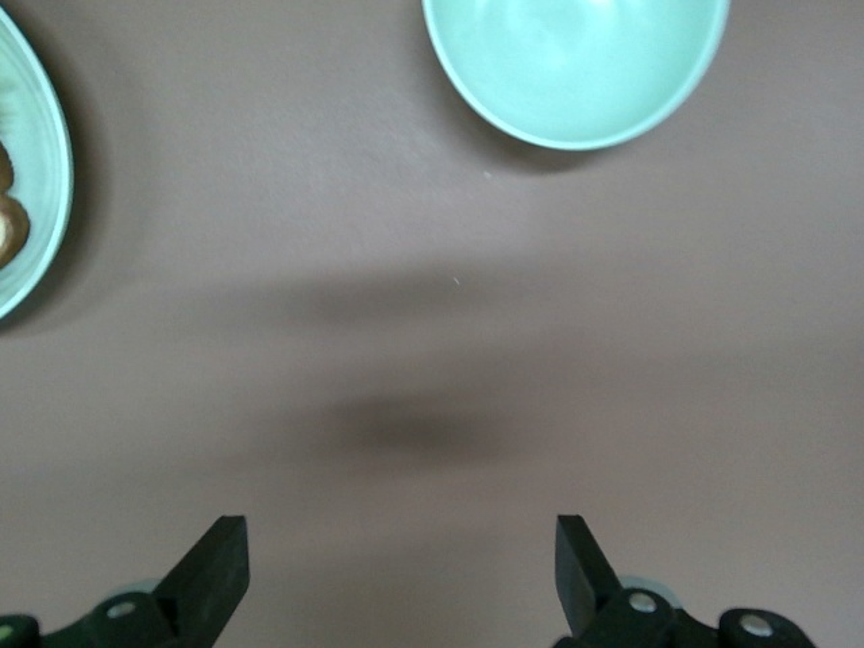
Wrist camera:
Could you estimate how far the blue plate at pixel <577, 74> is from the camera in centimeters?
26.8 centimetres
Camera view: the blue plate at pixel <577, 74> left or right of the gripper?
right
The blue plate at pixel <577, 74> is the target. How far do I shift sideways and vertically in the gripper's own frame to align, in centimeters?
8.3 centimetres to the right, 18.4 centimetres up
